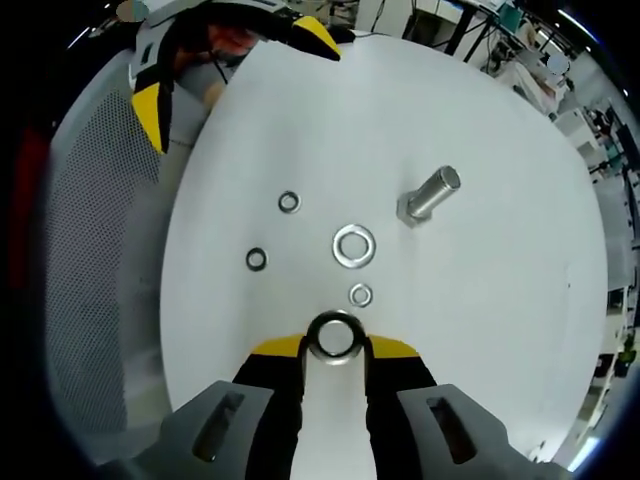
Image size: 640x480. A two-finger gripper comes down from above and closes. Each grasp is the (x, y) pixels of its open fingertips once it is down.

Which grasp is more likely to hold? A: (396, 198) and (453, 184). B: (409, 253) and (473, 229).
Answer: A

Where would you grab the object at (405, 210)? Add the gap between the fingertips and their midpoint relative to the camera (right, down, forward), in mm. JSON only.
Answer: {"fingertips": [[407, 164], [452, 227]], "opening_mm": 60, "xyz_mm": [78, -38, 145]}

